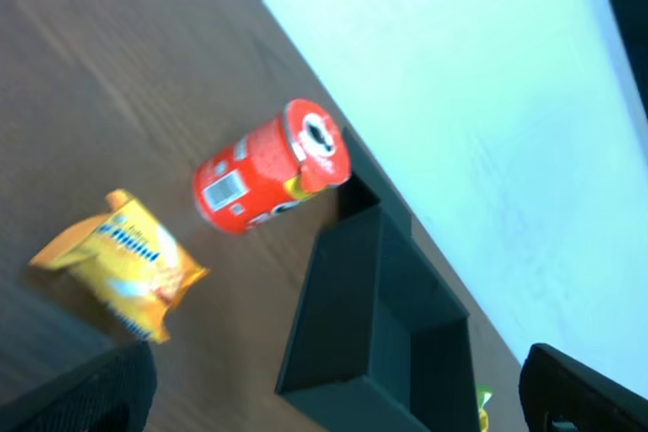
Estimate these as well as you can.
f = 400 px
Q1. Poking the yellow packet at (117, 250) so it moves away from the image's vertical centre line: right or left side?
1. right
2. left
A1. 1

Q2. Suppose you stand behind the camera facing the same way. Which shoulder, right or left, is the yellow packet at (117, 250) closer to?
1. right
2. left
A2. 2

